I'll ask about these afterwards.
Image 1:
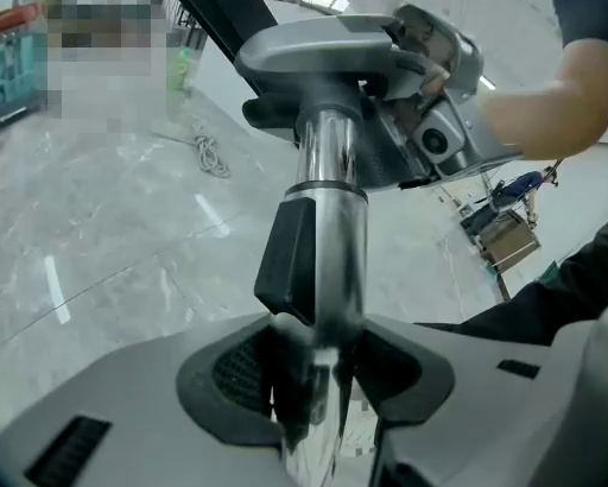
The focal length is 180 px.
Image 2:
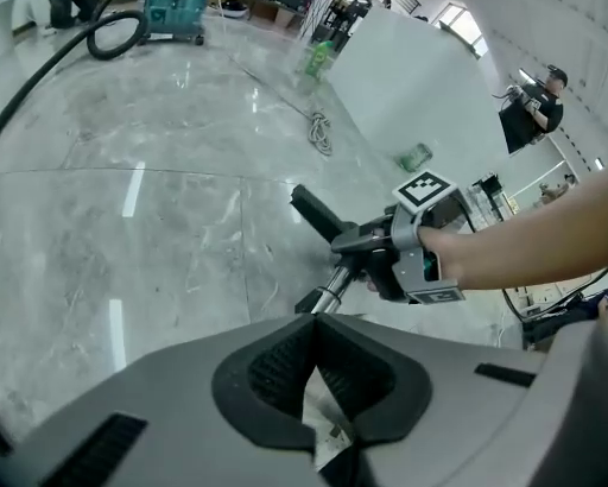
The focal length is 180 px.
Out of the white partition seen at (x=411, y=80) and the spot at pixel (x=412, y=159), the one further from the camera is the spot at pixel (x=412, y=159).
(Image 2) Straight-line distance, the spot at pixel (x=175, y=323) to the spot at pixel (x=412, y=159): 102.7cm.
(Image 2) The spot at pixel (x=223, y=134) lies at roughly 37.7cm from the camera.
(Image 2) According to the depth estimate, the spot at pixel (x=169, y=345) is 20.7cm from the camera.
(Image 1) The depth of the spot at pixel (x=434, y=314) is 60.1cm.
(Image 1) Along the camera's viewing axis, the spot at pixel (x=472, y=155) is 7.1cm out.
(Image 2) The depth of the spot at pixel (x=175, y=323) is 22.2cm.
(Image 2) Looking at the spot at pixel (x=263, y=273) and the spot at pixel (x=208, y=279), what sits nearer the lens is the spot at pixel (x=208, y=279).
